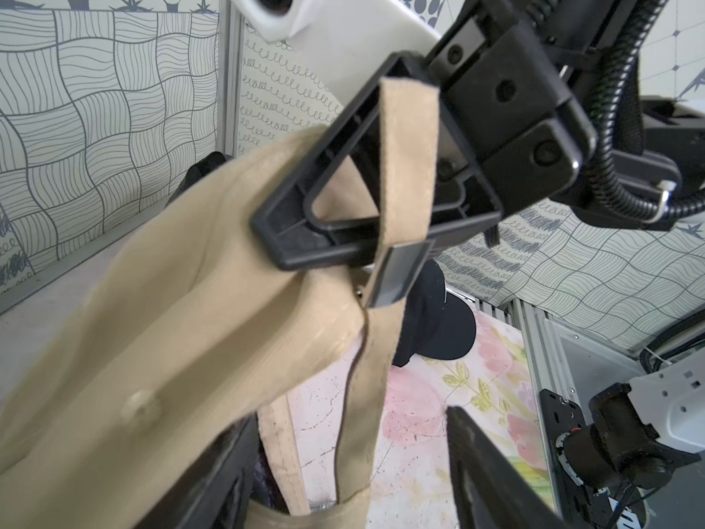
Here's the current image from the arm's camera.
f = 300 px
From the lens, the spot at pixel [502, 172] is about 10 centimetres away.
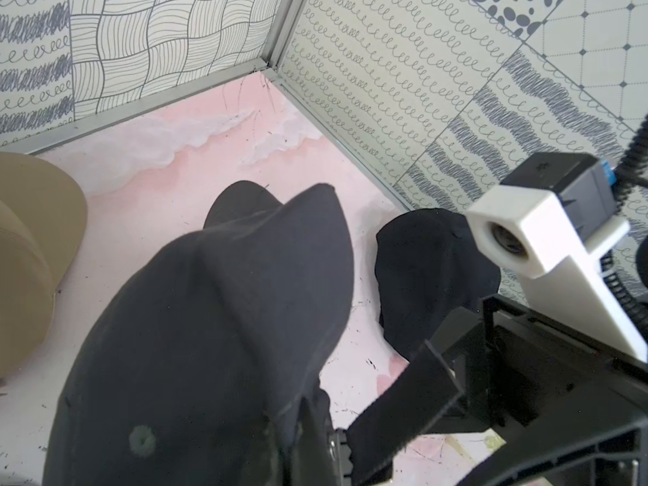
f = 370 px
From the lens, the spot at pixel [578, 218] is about 16 centimetres away.
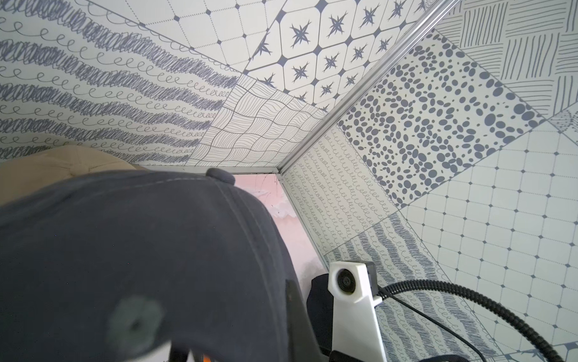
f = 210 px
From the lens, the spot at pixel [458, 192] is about 54 centimetres away.
